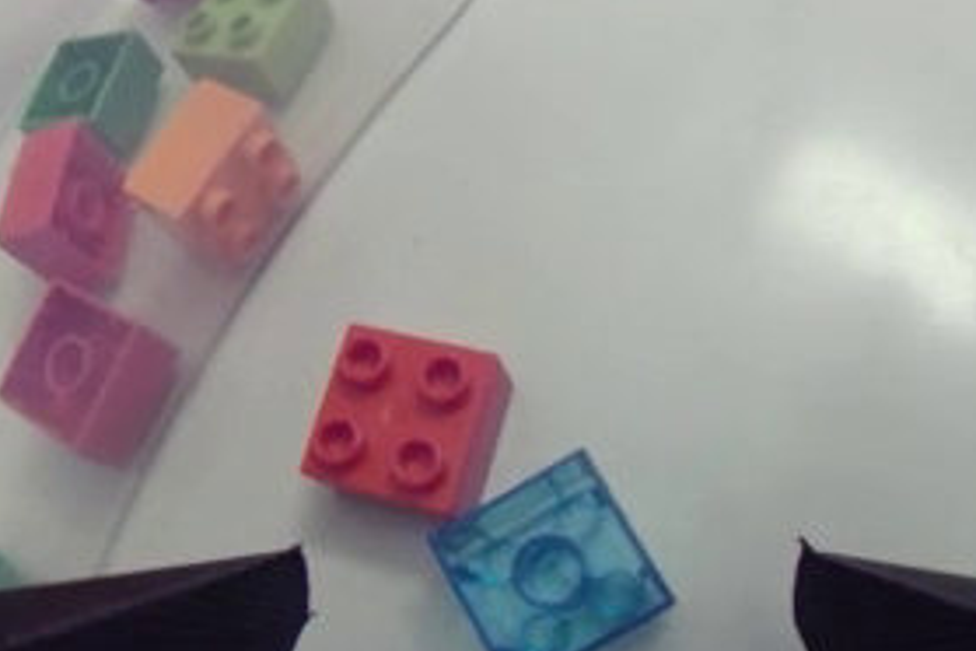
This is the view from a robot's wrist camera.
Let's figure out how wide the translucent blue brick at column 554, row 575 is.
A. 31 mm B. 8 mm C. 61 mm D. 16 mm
A.
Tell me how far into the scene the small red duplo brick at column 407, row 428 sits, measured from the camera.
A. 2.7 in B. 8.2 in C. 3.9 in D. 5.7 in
D.
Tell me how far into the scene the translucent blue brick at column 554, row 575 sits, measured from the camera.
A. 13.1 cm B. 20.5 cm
A.
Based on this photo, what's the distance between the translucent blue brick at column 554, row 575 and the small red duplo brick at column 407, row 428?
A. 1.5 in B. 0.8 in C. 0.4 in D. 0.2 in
A.
